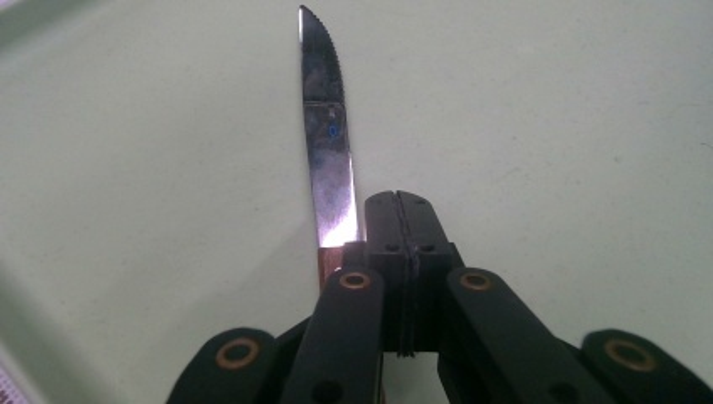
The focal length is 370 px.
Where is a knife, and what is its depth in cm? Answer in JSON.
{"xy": [323, 86], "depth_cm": 14.0}
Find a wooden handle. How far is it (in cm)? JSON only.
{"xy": [328, 253], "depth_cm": 11.1}
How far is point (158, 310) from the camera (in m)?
0.105
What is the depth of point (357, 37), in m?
0.151
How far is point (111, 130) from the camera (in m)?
0.127
